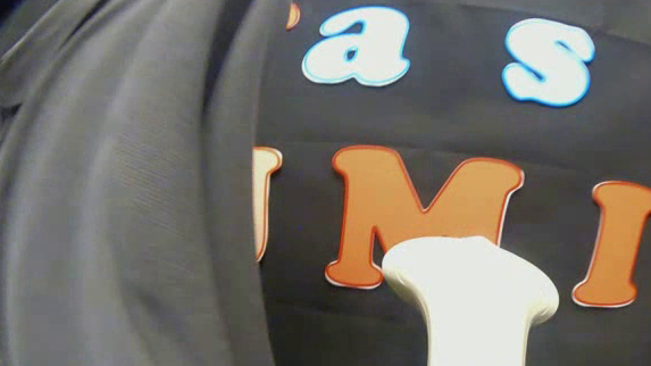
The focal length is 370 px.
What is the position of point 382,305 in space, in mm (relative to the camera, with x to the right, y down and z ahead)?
(118, 307, 774)

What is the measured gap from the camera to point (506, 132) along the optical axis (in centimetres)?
72.6

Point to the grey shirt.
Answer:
(108, 240)

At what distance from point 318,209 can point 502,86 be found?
0.509 meters

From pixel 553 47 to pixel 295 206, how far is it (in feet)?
2.393

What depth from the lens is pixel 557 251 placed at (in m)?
0.670

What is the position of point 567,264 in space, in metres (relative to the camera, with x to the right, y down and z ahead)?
(0.516, 0.188, 0.660)

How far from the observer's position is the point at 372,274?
784 mm

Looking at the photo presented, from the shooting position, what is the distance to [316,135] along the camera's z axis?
2.774ft

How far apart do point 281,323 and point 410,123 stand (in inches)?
23.77

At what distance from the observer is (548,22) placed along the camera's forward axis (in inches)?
28.62

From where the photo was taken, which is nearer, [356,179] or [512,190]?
[512,190]

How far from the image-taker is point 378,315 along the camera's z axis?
775 millimetres

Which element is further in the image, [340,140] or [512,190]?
[340,140]

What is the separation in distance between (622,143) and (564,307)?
0.465 m

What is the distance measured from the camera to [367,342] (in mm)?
778

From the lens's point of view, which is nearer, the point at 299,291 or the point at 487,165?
the point at 487,165

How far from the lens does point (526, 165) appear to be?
0.706 meters
